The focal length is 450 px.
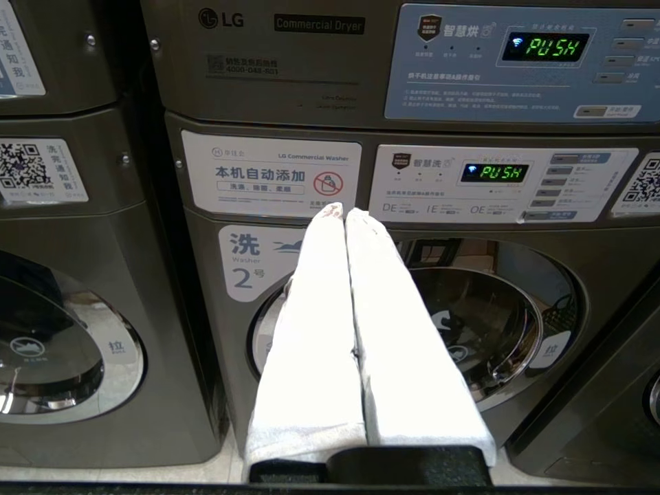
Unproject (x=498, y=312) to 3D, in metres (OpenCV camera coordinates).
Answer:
(0.266, 0.102, 0.730)

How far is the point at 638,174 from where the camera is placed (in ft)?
1.745

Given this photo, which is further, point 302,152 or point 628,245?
point 628,245

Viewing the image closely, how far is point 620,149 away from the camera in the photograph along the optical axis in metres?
0.498

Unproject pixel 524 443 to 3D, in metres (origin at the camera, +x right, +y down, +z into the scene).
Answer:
(0.485, 0.489, 1.151)

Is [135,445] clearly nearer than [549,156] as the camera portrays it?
No

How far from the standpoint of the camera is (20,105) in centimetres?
43.3

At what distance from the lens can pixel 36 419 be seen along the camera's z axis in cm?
88.8

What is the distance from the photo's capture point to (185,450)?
3.556 feet

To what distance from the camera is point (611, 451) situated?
3.466 feet

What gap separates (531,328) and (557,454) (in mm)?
539

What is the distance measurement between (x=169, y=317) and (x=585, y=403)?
836mm

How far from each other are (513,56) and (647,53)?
11.9cm

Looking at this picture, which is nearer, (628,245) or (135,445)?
(628,245)

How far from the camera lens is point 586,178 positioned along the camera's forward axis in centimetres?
52.1

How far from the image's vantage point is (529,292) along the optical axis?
0.682 meters

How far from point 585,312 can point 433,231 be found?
33.8cm

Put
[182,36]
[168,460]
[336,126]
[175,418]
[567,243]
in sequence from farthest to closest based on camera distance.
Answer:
[168,460] → [175,418] → [567,243] → [336,126] → [182,36]

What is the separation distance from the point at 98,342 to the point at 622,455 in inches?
45.45

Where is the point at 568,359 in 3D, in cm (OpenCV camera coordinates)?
(42.6, 20.0, 83.3)

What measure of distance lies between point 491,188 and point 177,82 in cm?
35.4

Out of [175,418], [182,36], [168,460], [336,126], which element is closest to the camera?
[182,36]

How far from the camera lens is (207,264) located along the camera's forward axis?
0.614m
